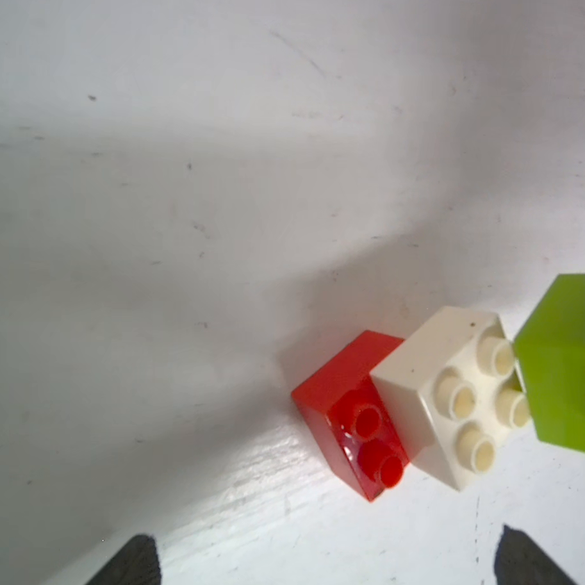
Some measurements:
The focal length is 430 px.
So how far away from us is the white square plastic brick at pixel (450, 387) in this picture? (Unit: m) about 0.100 metres
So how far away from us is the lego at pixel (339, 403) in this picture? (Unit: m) about 0.108 metres
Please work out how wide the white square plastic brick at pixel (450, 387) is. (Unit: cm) about 3.3 centimetres
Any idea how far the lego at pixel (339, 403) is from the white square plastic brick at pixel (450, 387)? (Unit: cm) about 2.7 centimetres
